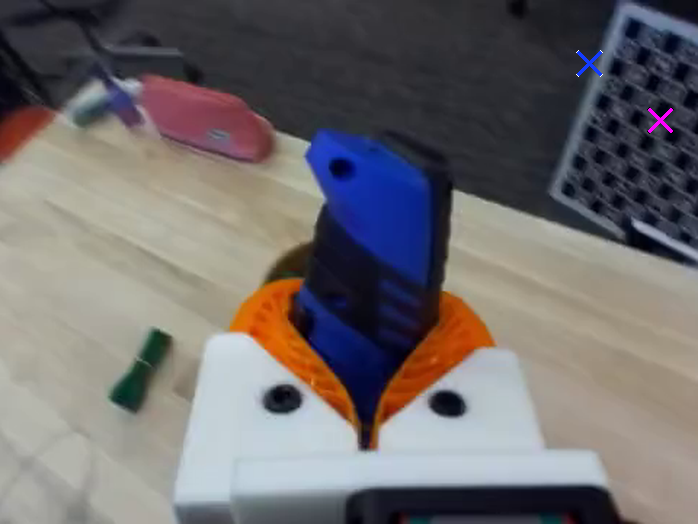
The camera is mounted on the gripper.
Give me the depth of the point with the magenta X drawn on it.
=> Approximately 141.7 cm
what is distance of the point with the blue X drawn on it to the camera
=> Approximately 202.9 cm
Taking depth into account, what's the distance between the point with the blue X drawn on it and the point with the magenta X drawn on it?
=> Approximately 72.7 cm
